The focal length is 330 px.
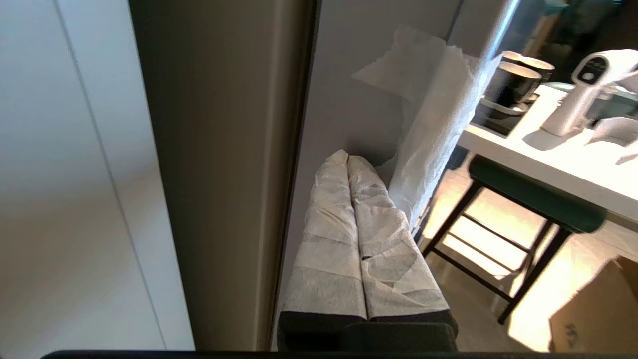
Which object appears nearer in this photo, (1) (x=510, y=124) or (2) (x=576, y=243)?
(1) (x=510, y=124)

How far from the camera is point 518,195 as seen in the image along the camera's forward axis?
40.11 inches

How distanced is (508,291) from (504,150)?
3.465 feet

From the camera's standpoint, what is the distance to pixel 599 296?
1189 mm

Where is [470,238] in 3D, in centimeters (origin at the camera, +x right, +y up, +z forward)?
(79.8, -29.2, 171.1)

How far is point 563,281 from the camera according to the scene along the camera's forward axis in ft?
5.180

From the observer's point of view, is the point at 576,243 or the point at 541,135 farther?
the point at 576,243

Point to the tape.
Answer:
[428,134]

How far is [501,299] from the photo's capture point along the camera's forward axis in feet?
4.698

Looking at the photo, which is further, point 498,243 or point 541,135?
point 498,243

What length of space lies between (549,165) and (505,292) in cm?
103.9

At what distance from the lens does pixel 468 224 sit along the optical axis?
5.875ft

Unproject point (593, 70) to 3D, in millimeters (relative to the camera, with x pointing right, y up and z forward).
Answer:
(435, 179, 509)

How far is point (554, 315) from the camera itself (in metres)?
1.374

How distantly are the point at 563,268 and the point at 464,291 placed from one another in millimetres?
647

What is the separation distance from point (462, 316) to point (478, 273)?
0.282 meters

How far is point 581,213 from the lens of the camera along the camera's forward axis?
92.9cm

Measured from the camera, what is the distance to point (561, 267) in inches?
65.16
